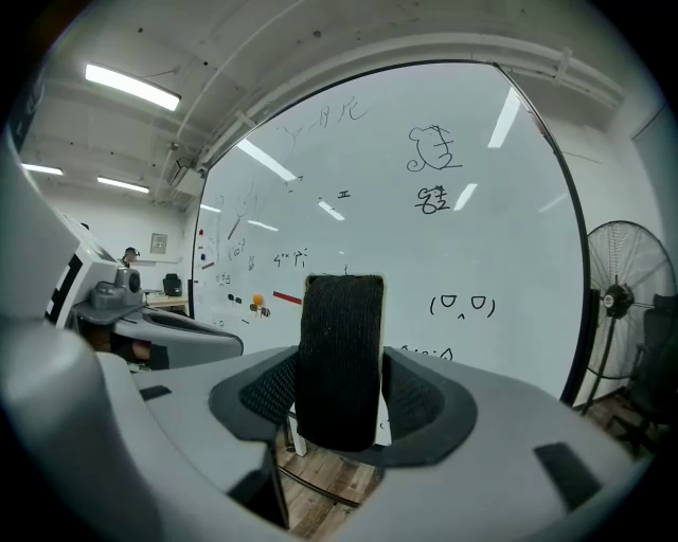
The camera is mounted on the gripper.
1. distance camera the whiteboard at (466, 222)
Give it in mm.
Approx. 190 millimeters.
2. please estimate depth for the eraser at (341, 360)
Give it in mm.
Approx. 91 millimeters.
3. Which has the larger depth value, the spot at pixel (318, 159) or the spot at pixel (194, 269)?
The spot at pixel (194, 269).
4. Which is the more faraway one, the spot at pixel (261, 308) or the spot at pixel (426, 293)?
The spot at pixel (261, 308).
